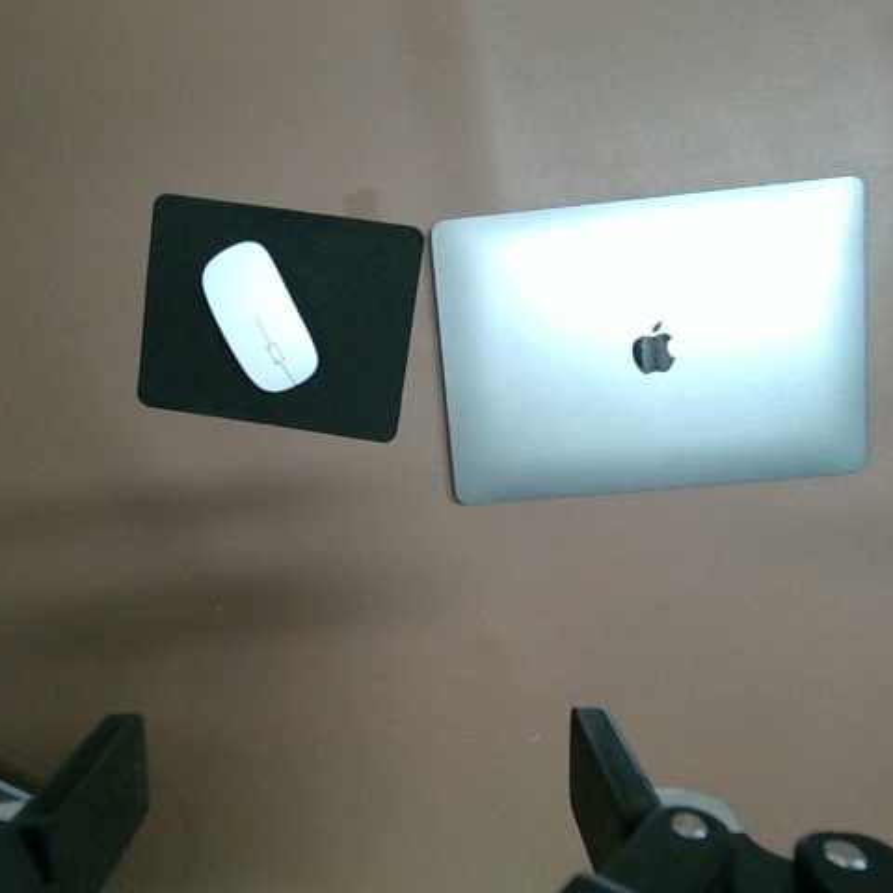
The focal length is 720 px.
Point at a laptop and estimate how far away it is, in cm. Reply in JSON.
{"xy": [644, 343], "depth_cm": 52.3}
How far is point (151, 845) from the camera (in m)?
0.62
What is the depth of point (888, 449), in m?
0.53
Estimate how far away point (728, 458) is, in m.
0.53
